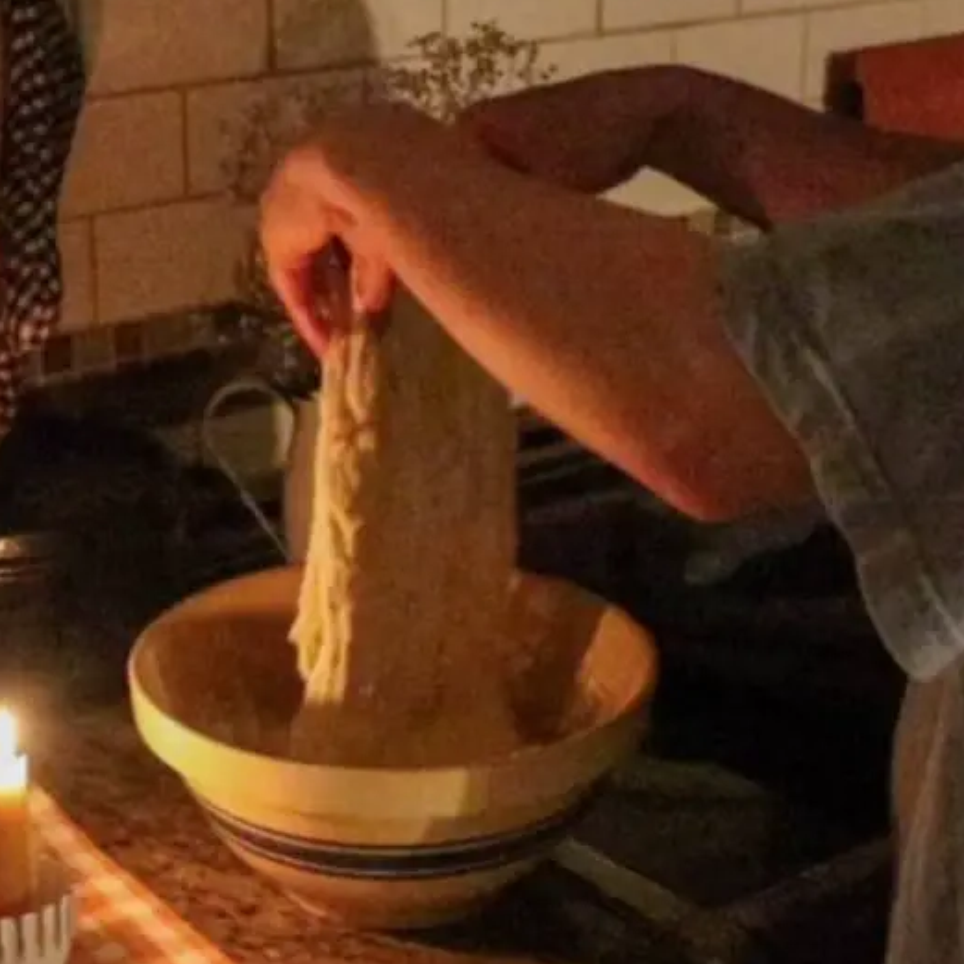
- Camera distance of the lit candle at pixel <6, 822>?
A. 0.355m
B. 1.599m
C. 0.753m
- B.
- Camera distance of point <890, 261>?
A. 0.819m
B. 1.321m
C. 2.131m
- B.
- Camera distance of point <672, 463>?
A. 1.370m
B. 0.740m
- A.
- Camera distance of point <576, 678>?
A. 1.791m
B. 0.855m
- A.
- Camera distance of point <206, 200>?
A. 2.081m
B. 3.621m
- A.
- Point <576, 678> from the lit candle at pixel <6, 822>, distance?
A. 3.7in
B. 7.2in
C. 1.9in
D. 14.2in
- D.
